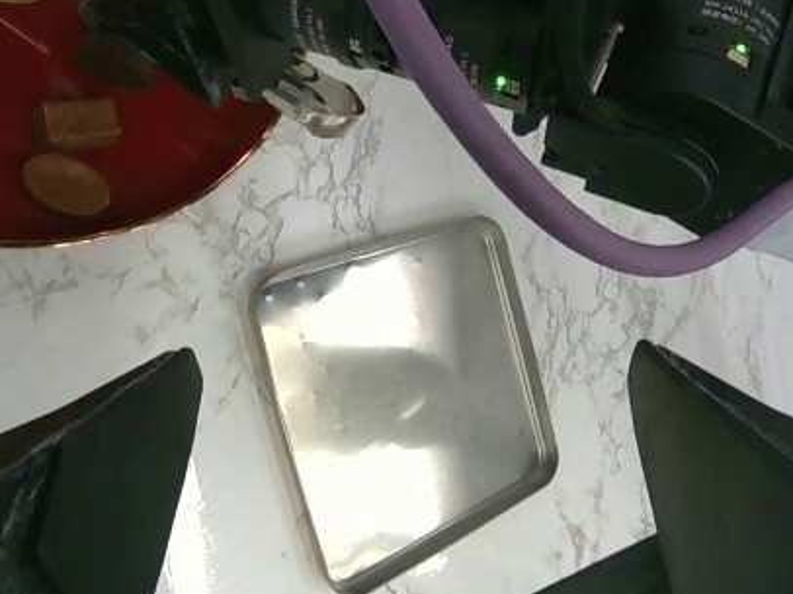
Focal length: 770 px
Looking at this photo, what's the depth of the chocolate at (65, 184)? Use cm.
34 cm.
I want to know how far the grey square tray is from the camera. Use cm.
46 cm.
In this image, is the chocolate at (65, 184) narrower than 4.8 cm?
Yep.
